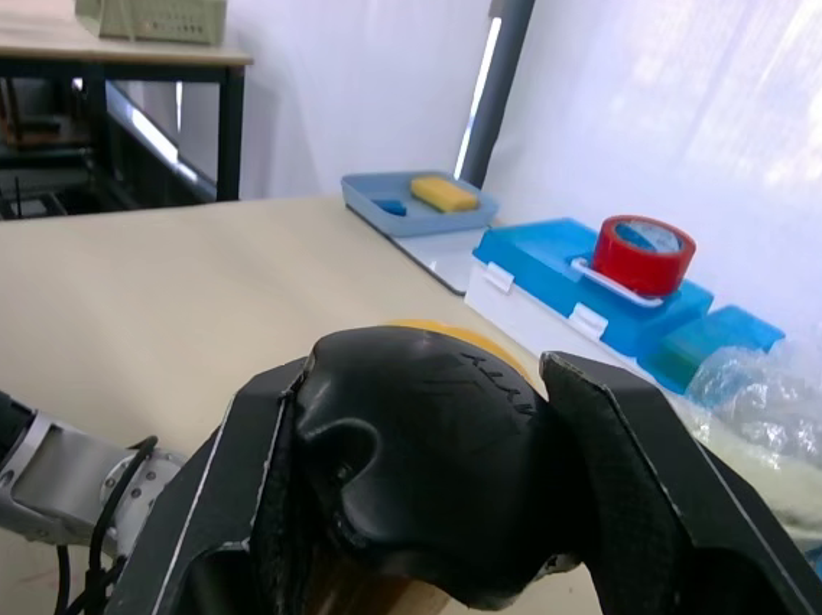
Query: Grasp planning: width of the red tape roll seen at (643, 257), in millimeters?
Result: 89 mm.
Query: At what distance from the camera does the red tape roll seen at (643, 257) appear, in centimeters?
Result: 55.8 cm.
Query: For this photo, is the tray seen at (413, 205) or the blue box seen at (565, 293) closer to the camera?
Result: The blue box.
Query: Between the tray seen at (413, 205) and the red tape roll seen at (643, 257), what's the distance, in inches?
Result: 15.6 in.
